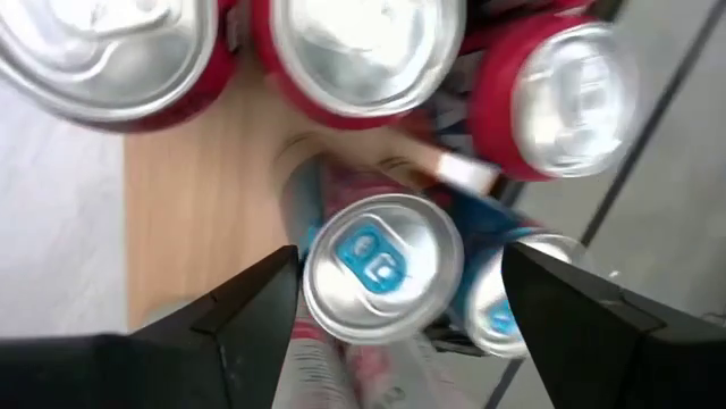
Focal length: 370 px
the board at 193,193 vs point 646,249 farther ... point 646,249
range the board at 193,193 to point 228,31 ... 6 inches
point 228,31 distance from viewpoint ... 4 inches
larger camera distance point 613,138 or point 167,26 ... point 613,138
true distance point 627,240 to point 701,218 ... 18 inches
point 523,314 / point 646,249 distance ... 83 inches
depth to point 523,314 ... 4 inches
